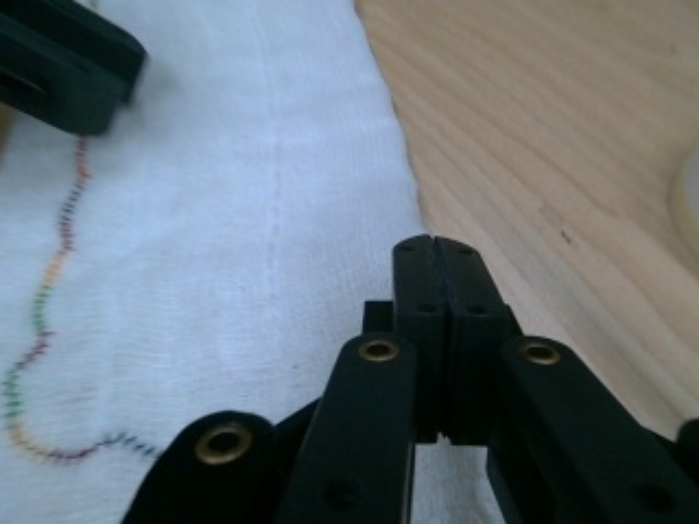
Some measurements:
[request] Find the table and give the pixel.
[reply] (564, 132)
